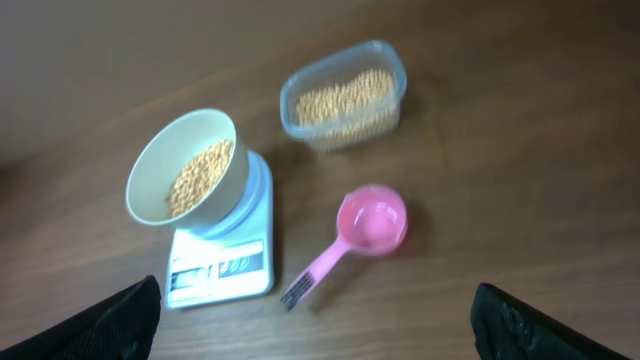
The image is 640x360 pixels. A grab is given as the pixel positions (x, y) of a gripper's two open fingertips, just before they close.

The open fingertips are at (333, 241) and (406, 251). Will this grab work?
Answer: Yes

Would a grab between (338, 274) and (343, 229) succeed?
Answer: No

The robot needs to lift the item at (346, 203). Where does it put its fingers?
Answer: [[332, 234], [350, 271]]

